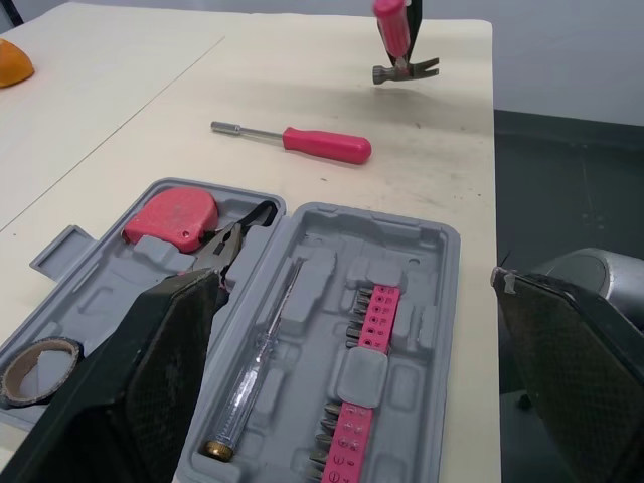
What's the depth to the pink bit strip @ (364, 326)? Don't use digits.
Twenty-three centimetres.
Distance from camera to the spot at pixel (407, 74): does it exceed 60 centimetres?
No.
Which of these two is further from the camera: the spot at pixel (608, 417), the spot at pixel (291, 174)?
The spot at pixel (291, 174).
The spot at pixel (382, 416) is how far from the camera? Don't use digits.
Twenty centimetres.
What's the depth of the spot at pixel (537, 379) in this frame? Don't use digits.
Eight centimetres.
